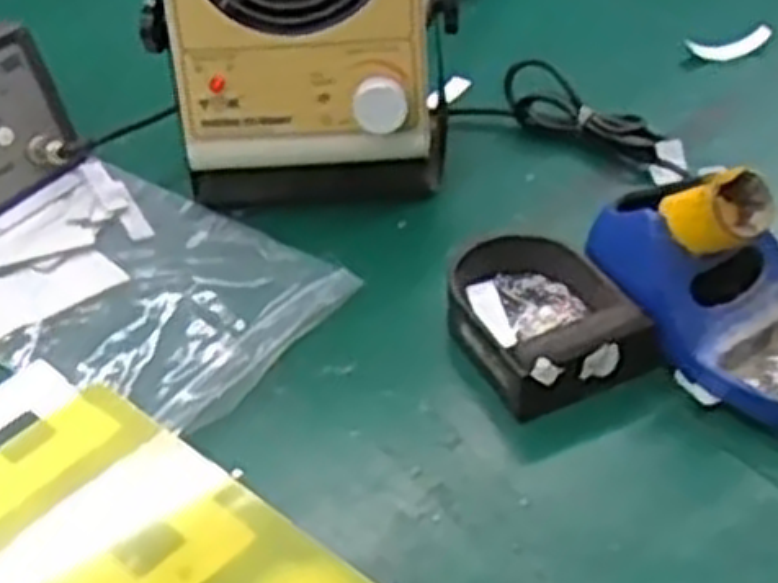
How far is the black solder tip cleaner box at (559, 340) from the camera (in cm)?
61.9
